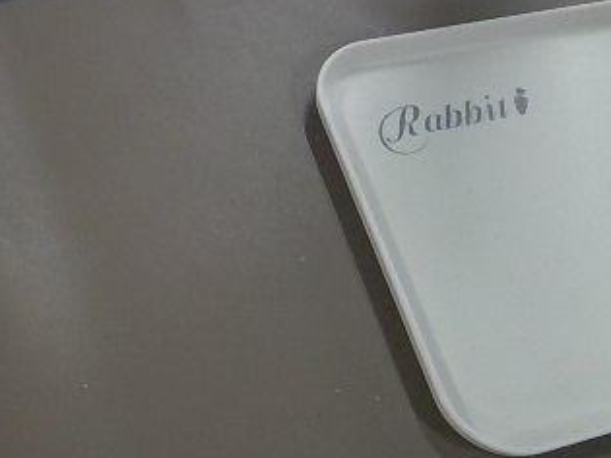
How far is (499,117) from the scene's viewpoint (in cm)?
48.5

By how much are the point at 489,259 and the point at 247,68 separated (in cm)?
15.3

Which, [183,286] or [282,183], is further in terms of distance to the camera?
[282,183]

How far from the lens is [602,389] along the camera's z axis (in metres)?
0.422

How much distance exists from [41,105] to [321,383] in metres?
0.188

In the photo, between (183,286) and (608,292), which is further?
(608,292)

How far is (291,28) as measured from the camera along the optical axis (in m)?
0.487

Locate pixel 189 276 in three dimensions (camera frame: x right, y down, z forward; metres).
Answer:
(-0.052, 0.021, 0.405)

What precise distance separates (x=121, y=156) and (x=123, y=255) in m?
0.053

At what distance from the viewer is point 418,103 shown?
0.477 metres

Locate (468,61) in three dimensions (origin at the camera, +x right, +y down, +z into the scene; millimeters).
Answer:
(85, -88, 498)

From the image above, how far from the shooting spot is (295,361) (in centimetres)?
39.6

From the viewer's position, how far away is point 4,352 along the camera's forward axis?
0.368 metres

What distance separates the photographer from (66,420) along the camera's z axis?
36.0cm

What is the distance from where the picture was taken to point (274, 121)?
0.455 metres

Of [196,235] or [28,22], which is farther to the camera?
[28,22]

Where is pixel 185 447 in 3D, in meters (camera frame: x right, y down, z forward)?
(-0.049, 0.090, 0.367)

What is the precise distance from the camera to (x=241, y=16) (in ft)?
1.587

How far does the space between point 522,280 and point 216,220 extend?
0.147 metres

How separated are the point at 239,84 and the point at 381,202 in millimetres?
94

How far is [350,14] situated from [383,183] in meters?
0.106
